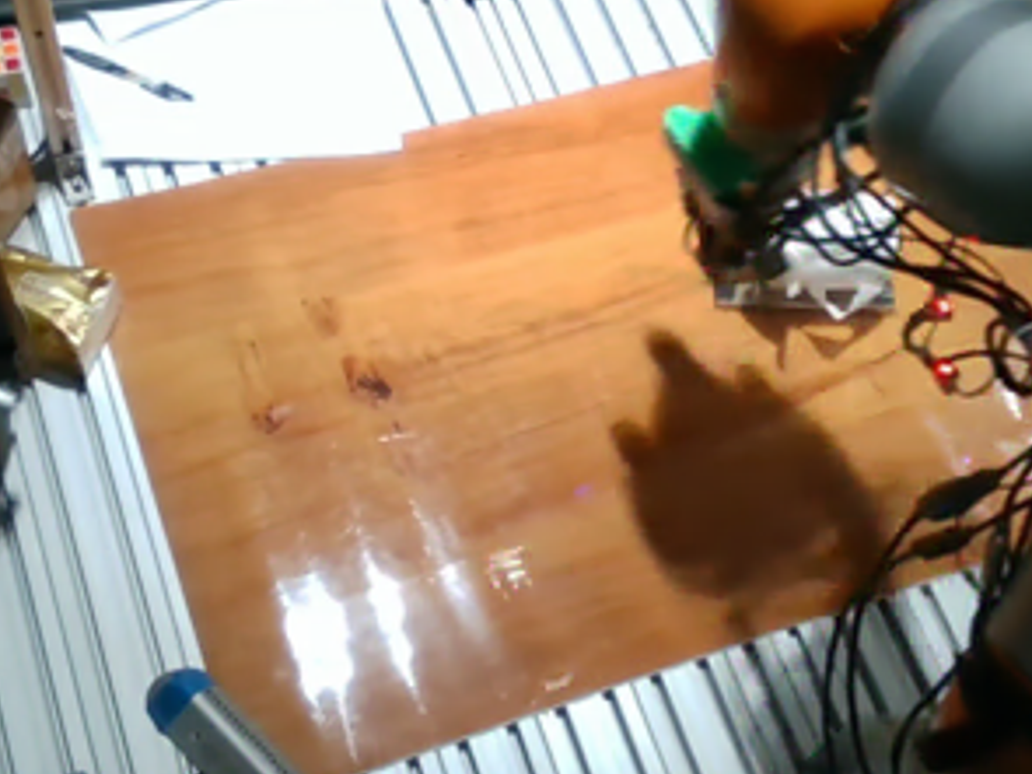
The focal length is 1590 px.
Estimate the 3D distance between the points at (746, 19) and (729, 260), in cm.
35.0
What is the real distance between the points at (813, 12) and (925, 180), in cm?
16.1
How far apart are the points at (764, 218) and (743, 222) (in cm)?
1.7
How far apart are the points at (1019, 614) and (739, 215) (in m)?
0.43
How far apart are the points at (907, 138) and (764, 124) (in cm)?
22.3
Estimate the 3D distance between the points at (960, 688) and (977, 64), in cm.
37.5
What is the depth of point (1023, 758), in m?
0.93
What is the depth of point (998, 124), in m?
0.84
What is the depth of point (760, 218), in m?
1.26
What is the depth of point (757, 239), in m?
1.28
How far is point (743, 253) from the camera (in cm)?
135.2
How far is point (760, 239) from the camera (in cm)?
129.2
